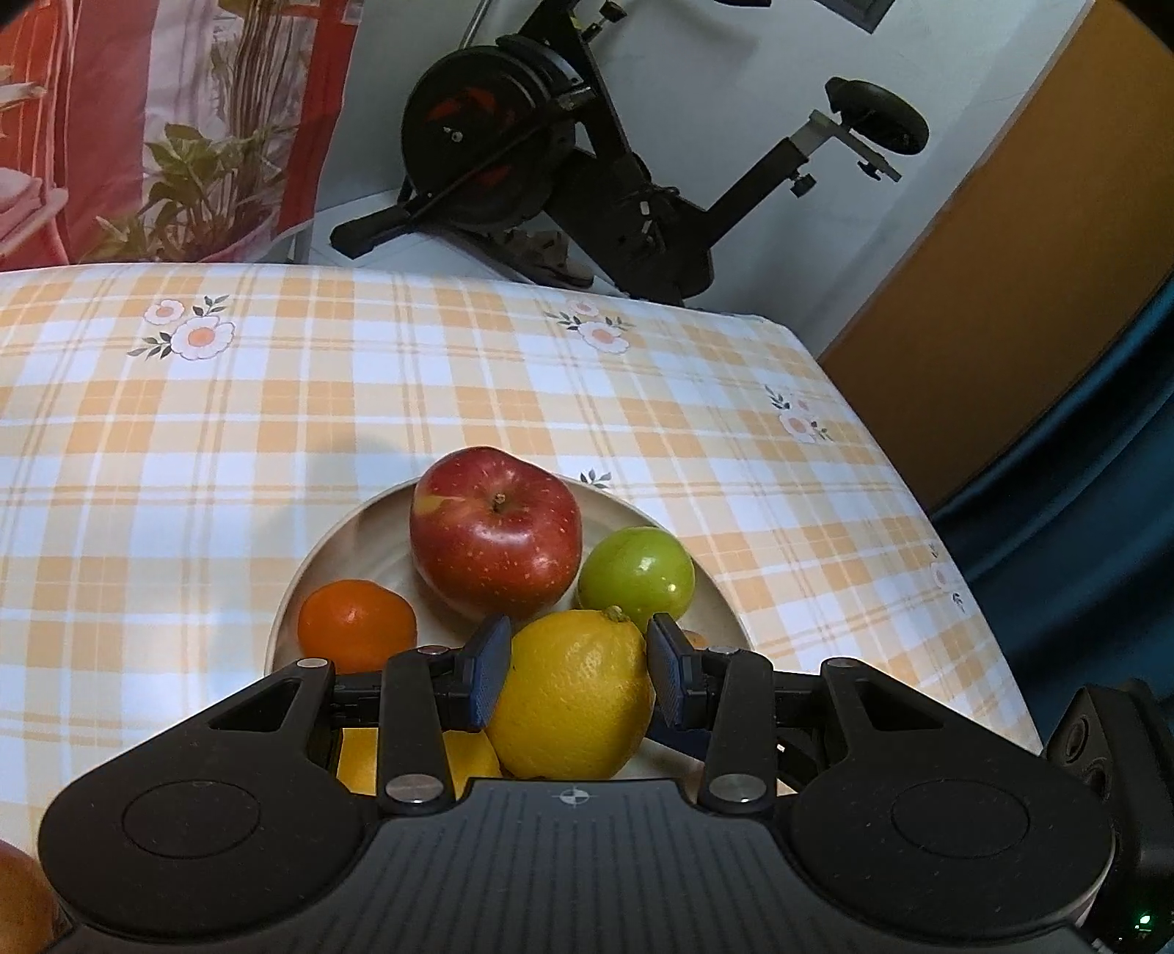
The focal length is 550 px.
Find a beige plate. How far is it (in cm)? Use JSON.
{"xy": [323, 558], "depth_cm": 18.1}
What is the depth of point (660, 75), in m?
1.018
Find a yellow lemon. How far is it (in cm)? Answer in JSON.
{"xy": [573, 698], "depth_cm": 13.6}
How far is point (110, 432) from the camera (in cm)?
18.9
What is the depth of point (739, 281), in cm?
125.4
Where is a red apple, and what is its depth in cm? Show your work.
Location: (496, 540)
Endpoints: (412, 499), (576, 576)
Size in the image = sqrt((576 - 412)^2 + (576 - 499)^2) = 181 px
Physical size ≈ 6.3 cm
Depth = focal length * physical size / size in the image = 550 * 6.3 / 181 = 19.1 cm
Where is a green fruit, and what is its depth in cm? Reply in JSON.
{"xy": [637, 580], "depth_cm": 21.0}
